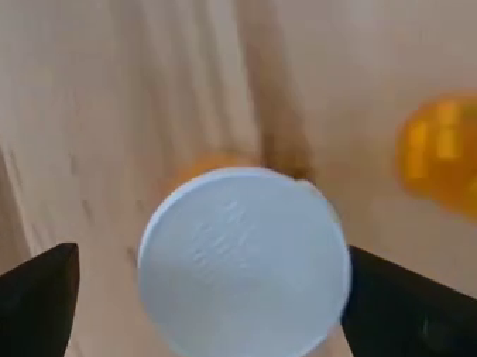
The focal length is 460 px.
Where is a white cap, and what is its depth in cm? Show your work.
Pixel: (243, 254)
Endpoints: (140, 270), (349, 270)
Size in the image = 349 - 140 = 209 px
Physical size: about 4.0 cm
Depth = focal length * physical size / size in the image = 460 * 4.0 / 209 = 8.8 cm
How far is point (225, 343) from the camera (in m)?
0.089
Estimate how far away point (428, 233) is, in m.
0.161
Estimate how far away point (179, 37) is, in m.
0.151
